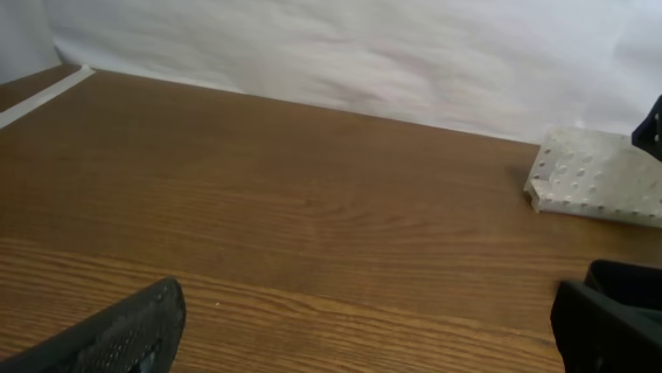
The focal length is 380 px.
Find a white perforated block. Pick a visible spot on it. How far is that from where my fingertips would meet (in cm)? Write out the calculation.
Where the fingertips would meet: at (366, 303), depth ≈ 9.6 cm
White perforated block: at (598, 179), depth ≈ 44.5 cm
Forward = object depth - fingertip depth = 44.5 - 9.6 = 34.9 cm
Right of the fingertips ≈ 27.5 cm
Down from the fingertips ≈ -1.7 cm
Total distance = √(forward² + right² + down²) = √(34.9² + 27.5² + (-1.7)²) = 44.5 cm
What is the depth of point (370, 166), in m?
0.497
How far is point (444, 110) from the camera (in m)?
0.625
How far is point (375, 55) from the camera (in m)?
0.592
